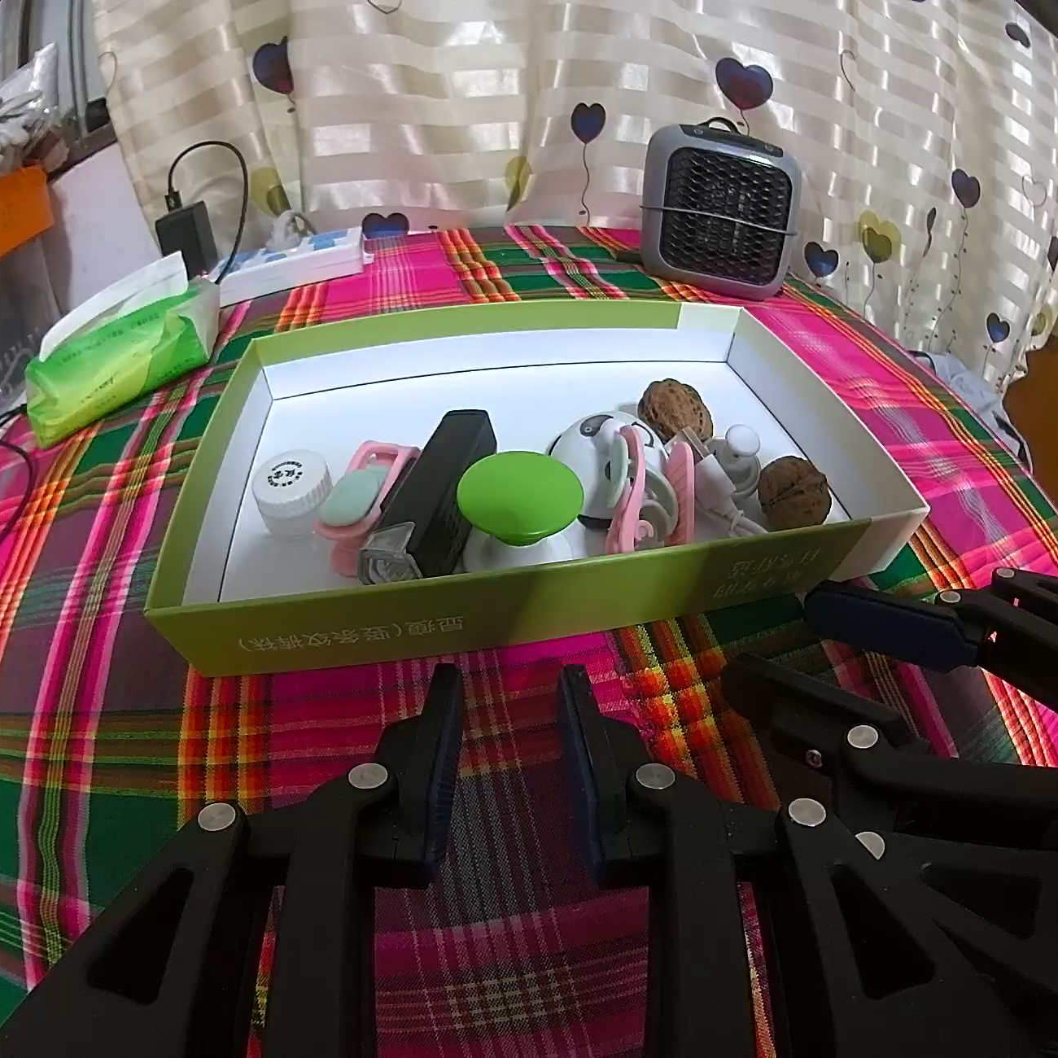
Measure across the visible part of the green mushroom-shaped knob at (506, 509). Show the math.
Real size ≈ 3.2 cm
Opposite edges: (462, 514), (583, 501)
Apparent size = √((583 - 462)² + (514 - 501)²) = 122 px
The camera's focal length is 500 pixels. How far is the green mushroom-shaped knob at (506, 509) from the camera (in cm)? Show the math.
Distance from the camera = focal length · real size / apparent size = 500 · 3.2 / 122 = 13.1 cm
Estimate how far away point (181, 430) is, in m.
0.207
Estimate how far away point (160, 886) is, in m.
0.047
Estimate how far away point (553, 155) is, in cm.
36.5
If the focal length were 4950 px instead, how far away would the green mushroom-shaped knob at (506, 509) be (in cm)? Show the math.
Distance from the camera = focal length · real size / apparent size = 4950 · 3.2 / 122 = 129.8 cm
